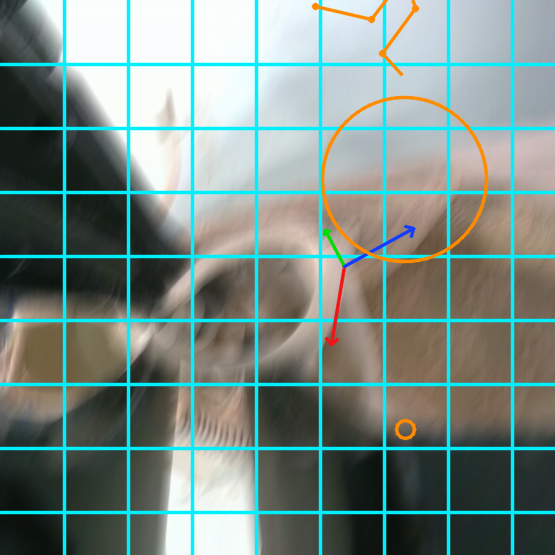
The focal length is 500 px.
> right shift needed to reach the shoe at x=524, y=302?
yes
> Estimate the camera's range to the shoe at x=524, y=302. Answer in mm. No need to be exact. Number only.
109
